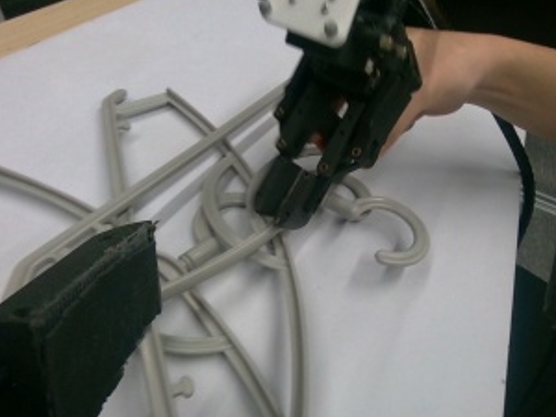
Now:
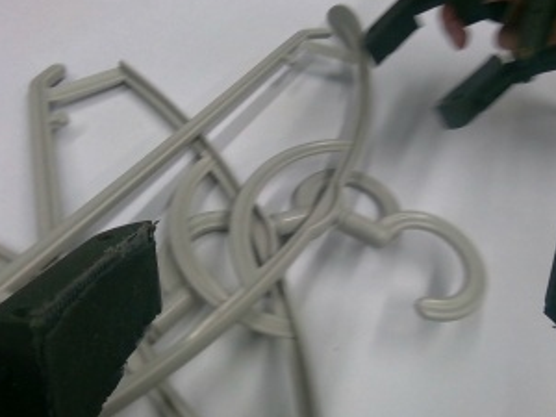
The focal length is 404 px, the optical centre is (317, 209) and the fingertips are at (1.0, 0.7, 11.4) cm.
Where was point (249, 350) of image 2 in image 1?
[258, 281]
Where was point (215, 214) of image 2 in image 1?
[236, 194]
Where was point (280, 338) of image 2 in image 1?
[280, 270]
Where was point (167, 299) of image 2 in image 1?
[201, 242]
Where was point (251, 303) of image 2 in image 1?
[257, 246]
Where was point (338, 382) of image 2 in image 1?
[320, 306]
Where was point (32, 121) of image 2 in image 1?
[104, 126]
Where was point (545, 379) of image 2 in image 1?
[475, 312]
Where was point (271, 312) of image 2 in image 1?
[273, 254]
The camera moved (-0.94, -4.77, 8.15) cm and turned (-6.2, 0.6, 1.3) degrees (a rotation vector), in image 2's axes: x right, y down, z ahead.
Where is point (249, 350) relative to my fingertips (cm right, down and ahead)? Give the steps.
In image 1: (258, 281)
Lens distortion: small
With the camera's turn undone = (258, 281) rotated by (6.2, -0.6, -1.3) degrees = (256, 238)
Parallax in y = 238 - 350 = -112 px
Pixels from centre = 238 - 209 = 29 px
Depth = (focal length * move down - pixels from centre * move ahead) / parallax = (404 * (-4.77) - 29 * 8.15) / (-112) = (-1927.08 - 236.35) / (-112) = -2163.43 / (-112) = 19.3 cm
Right of the camera = (x - centre x) * depth / focal length = (249 - 317) * 19.3 / 404 = -3.2 cm
Down from the camera = (y - centre y) * depth / focal length = (350 - 209) * 19.3 / 404 = 6.7 cm
From the fingertips = (right, down, depth) - fingertips = (-3.2, 6.7, 19.3) - (1.0, 0.7, 11.4) = (-4.2, 6.0, 7.9) cm
Between the fingers? no
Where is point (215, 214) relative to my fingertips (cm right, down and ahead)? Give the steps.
In image 1: (236, 194)
Lens distortion: small
With the camera's turn undone = (236, 194) rotated by (6.2, -0.6, -1.3) degrees = (230, 152)
Parallax in y = 152 - 214 = -62 px
Pixels from centre = 152 - 209 = -57 px
Depth = (focal length * move down - pixels from centre * move ahead) / parallax = (404 * (-4.77) - (-57) * 8.15) / (-62) = (-1927.08 - (-464.55)) / (-62) = -1462.53 / (-62) = 23.6 cm
Right of the camera = (x - centre x) * depth / focal length = (215 - 317) * 23.6 / 404 = -6.0 cm
Down from the camera = (y - centre y) * depth / focal length = (214 - 209) * 23.6 / 404 = 0.3 cm
From the fingertips = (right, down, depth) - fingertips = (-6.0, 0.3, 23.6) - (1.0, 0.7, 11.4) = (-7.0, -0.4, 12.2) cm
Between the fingers? no
